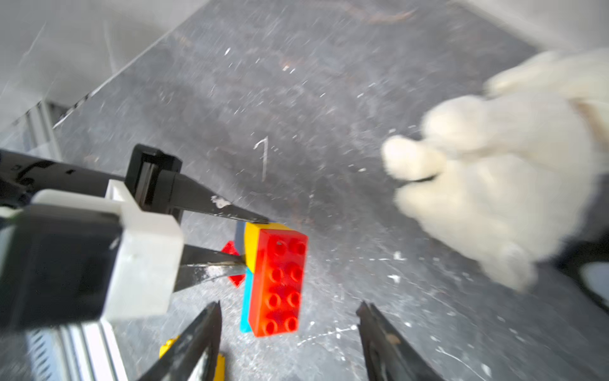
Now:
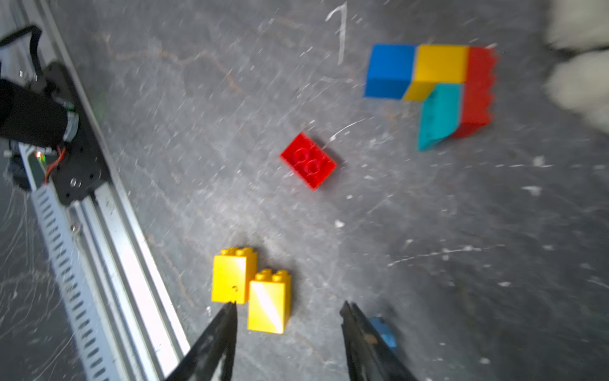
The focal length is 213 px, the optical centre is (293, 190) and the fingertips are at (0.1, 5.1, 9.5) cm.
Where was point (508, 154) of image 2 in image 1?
[377, 250]
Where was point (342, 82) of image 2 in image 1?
[264, 195]
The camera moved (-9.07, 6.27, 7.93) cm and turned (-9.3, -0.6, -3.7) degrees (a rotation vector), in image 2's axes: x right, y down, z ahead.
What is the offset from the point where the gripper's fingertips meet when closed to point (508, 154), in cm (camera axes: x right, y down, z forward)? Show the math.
Match in image 1: (377, 250)
Lens distortion: small
Without the rotation = (377, 250) rotated by (9.3, 0.6, 3.7) degrees = (374, 219)
Shift in x = 374 - 508 = -134 px
Pixels from centre = 374 - 293 = 81 px
Depth = (focal length * move right - pixels from centre * move ahead) / shift = (213 * (-9.07) - 81 * 7.93) / (-134) = (-1931.91 - 642.33) / (-134) = -2574.24 / (-134) = 19.2 cm
Right of the camera ≈ 19.5 cm
Down from the camera ≈ -3.1 cm
Offset = (right, down, depth) - fingertips = (19.5, -3.1, 19.2) - (0.1, 5.1, 9.5) = (19.4, -8.2, 9.7) cm
Between the fingers? no
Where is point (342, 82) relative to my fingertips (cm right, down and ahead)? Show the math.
Match in image 1: (264, 195)
Lens distortion: small, but non-square pixels can throw off triangulation
Depth ≈ 23.0 cm
Right of the camera ≈ 5.3 cm
Down from the camera ≈ -11.0 cm
Offset = (right, down, depth) - fingertips = (5.3, -11.0, 23.0) - (0.1, 5.1, 9.5) = (5.2, -16.1, 13.5) cm
Between the fingers? no
